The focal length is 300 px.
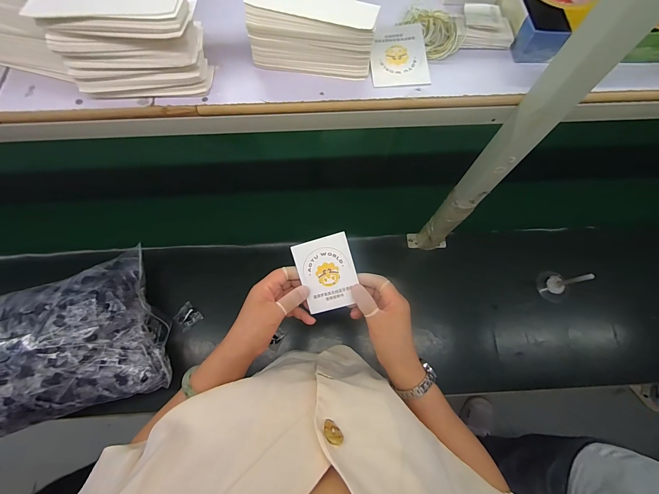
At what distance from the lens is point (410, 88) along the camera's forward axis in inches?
14.69

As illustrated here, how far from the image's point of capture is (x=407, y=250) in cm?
92.8

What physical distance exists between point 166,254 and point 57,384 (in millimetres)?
333

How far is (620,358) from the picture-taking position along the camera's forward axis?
2.180 feet

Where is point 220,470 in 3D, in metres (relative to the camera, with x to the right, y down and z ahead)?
(-0.085, 0.173, 0.229)

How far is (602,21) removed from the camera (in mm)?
262

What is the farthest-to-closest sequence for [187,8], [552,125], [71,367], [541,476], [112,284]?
1. [541,476]
2. [112,284]
3. [71,367]
4. [552,125]
5. [187,8]

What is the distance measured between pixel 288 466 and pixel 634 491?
619 millimetres

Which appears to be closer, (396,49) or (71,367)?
(396,49)

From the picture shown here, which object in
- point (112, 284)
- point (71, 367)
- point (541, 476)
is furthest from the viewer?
point (541, 476)

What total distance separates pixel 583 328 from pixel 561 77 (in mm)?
652

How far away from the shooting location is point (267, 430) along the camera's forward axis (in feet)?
0.86

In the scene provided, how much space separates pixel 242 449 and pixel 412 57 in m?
0.47

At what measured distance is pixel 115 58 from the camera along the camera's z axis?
0.33m

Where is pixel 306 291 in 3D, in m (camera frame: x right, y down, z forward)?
(-0.030, 0.058, 0.382)

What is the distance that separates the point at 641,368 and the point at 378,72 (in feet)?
2.72

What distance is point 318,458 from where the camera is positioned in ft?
0.79

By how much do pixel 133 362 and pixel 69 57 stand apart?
1.733 ft

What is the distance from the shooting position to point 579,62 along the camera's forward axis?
0.943ft

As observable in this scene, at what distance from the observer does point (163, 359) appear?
62.4cm

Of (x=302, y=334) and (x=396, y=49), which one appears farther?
(x=302, y=334)

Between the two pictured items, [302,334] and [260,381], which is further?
[302,334]

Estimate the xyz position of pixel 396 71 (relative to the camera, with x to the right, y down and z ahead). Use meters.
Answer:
(0.086, -0.225, 0.378)
